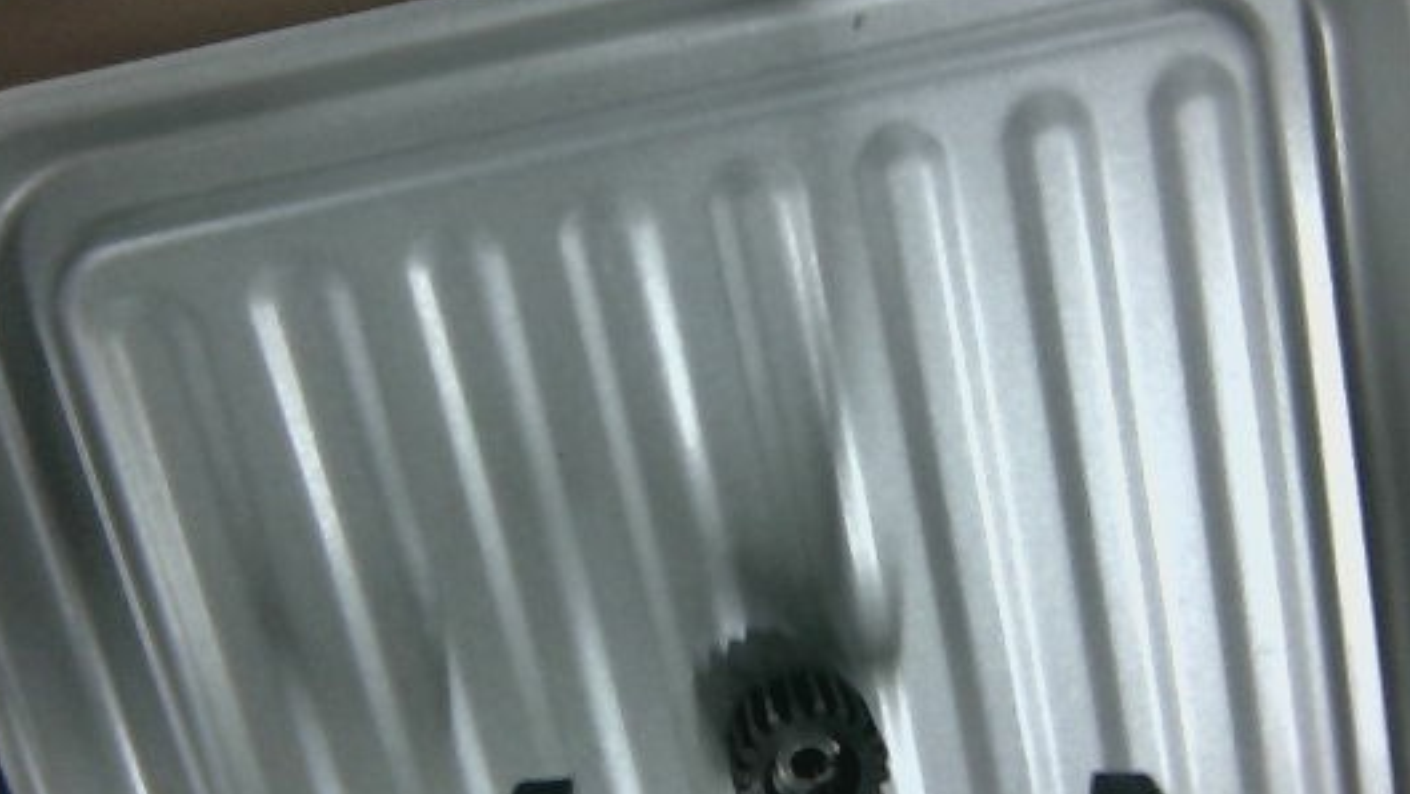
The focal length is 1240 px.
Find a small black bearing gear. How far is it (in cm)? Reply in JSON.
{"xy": [806, 747], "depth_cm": 17.3}
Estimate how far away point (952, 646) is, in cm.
18.3
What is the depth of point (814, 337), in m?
0.171
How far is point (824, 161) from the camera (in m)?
0.167
